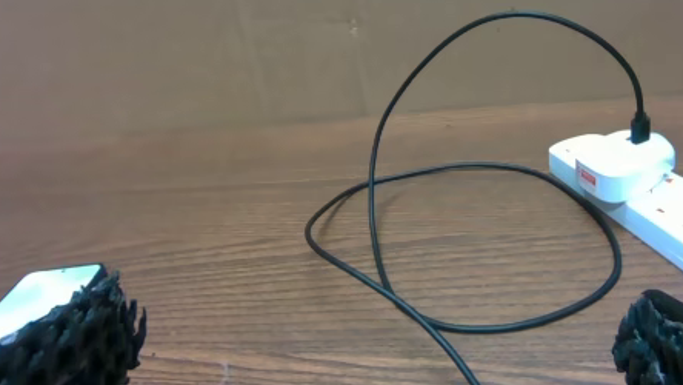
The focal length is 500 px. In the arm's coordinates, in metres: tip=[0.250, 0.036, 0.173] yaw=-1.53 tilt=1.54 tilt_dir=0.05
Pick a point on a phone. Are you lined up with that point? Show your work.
Phone: at (45, 288)
Going straight down, the gripper lands: below the picture
Error right in the picture: about -0.321 m
Error up in the picture: about 0.239 m
Picture right, in the arm's axes = (cos(yaw), sin(yaw)) = (cos(-1.53), sin(-1.53)) = (0.041, -0.999)
Picture up, in the arm's axes = (-sin(yaw), cos(yaw)) = (0.999, 0.041)
Move = error right * picture right + error up * picture up = -0.321 * (0.041, -0.999) + 0.239 * (0.999, 0.041) = (0.226, 0.330) m
New position = tip + move = (0.250, 0.036) + (0.226, 0.330) = (0.476, 0.366) m
Length of the move = sqrt(0.226^2 + 0.330^2) = 0.400 m
Lined up (within 0.02 m)? 0.400 >= 0.02, so no
